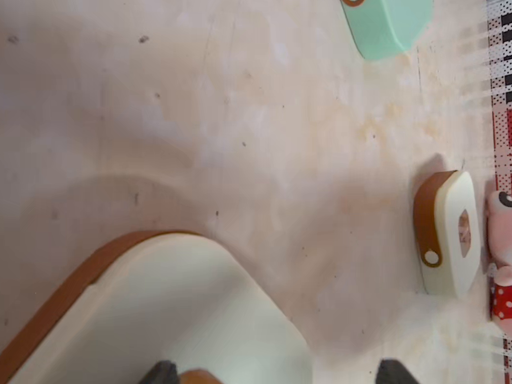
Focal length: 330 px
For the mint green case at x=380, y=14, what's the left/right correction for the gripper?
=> Right by 6.9 cm.
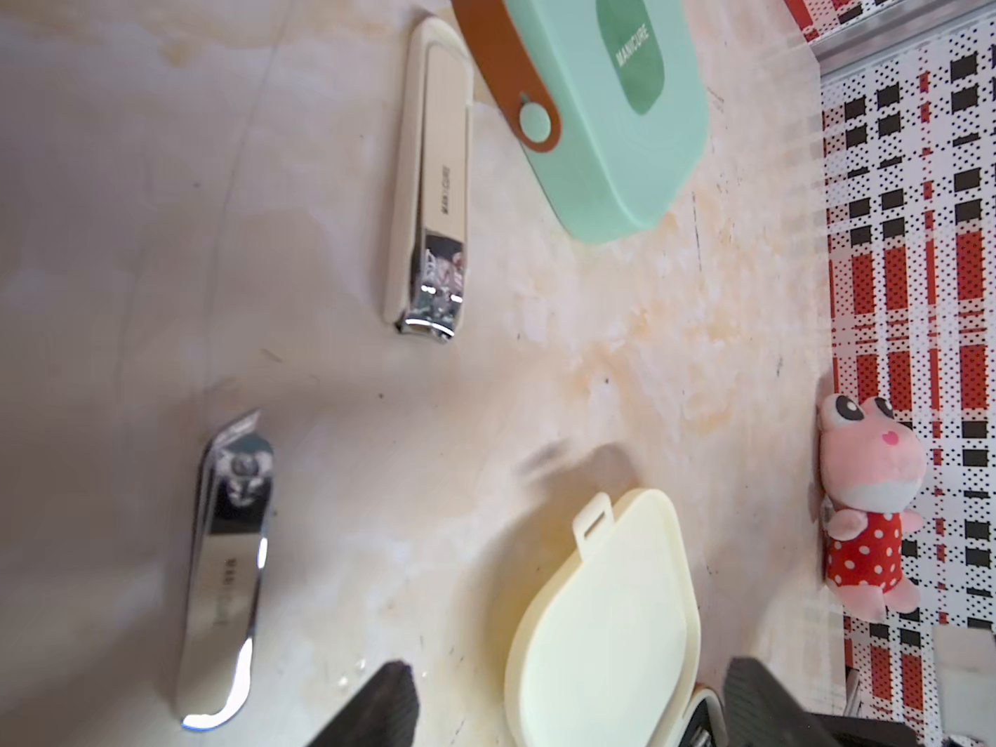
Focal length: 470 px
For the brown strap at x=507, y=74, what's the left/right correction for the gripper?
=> Left by 1.9 cm.
